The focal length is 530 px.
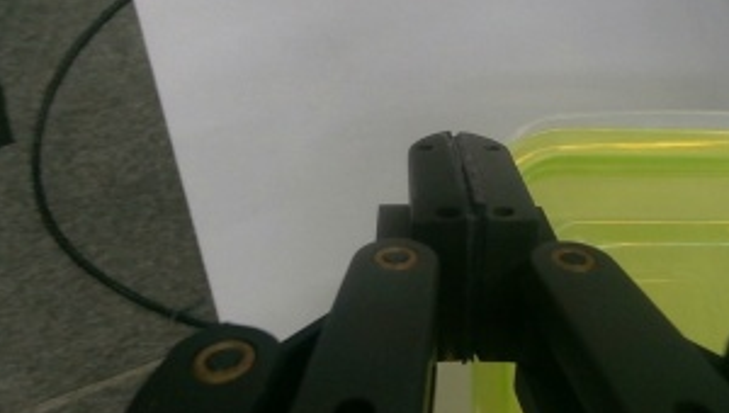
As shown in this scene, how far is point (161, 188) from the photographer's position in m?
0.905

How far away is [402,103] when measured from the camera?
0.165 metres

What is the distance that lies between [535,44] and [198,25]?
0.109 m

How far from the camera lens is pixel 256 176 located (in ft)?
0.537

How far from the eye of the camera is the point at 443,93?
0.541ft

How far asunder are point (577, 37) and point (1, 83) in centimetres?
105.4

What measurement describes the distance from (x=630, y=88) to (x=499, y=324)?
0.116 metres

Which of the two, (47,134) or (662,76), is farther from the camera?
(47,134)

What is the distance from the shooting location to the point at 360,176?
0.530 ft

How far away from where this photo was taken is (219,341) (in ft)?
0.214

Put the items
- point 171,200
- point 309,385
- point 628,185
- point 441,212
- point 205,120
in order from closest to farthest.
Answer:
point 309,385, point 441,212, point 628,185, point 205,120, point 171,200

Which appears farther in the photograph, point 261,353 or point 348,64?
point 348,64

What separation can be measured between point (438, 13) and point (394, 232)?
0.347ft

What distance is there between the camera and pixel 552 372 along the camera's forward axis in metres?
0.070

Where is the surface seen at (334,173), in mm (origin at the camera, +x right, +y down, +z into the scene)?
(-9, -10, 162)

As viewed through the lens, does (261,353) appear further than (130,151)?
No

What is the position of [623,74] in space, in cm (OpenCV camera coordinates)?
(8.5, -4.3, 16.4)

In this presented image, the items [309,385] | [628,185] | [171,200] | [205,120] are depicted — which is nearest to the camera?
[309,385]

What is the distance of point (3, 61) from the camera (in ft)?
3.147

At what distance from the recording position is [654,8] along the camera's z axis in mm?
167

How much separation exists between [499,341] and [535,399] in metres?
0.012

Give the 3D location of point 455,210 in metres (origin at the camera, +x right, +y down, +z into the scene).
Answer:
(0.015, 0.001, 0.086)
